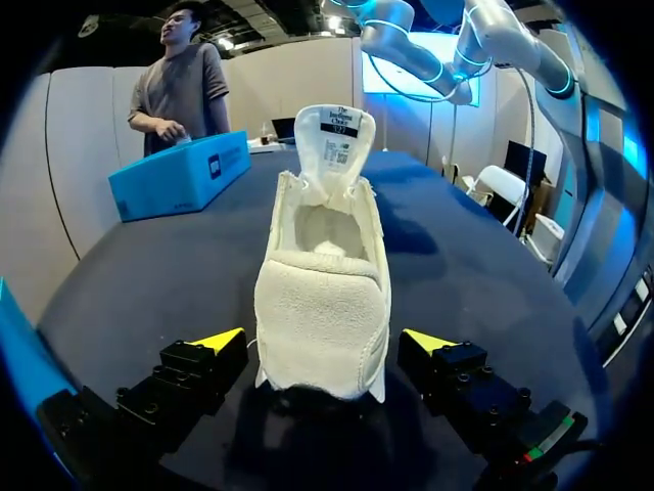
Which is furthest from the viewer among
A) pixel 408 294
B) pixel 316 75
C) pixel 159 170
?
pixel 316 75

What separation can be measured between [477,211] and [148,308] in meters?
0.61

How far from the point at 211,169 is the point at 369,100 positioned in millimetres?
1960

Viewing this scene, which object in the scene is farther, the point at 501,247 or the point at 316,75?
the point at 316,75

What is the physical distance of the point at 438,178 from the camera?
0.58 metres

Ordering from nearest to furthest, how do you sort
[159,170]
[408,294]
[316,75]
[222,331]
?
[222,331]
[408,294]
[159,170]
[316,75]

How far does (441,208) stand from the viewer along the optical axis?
0.40 m

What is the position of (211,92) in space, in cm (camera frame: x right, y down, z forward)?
(-52.0, -72.0, 68.5)

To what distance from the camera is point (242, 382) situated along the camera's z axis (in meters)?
0.14

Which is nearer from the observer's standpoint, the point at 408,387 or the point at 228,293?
the point at 408,387

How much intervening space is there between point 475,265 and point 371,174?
41.1 cm

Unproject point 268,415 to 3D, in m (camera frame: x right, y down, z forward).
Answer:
(-0.040, 0.116, 0.116)

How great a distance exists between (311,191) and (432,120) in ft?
7.23

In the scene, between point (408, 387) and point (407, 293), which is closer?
point (408, 387)

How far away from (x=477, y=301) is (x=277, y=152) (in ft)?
3.19

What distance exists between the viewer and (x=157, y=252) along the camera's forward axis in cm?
27.8

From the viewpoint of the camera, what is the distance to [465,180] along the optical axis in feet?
5.80

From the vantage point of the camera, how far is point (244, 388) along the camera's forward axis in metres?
0.13

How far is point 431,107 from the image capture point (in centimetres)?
159.3

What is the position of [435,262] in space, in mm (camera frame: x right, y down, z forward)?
(143, 15, 254)

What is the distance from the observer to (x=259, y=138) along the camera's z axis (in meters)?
1.73

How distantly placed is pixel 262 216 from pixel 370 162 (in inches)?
19.92

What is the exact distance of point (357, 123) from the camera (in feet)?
0.53
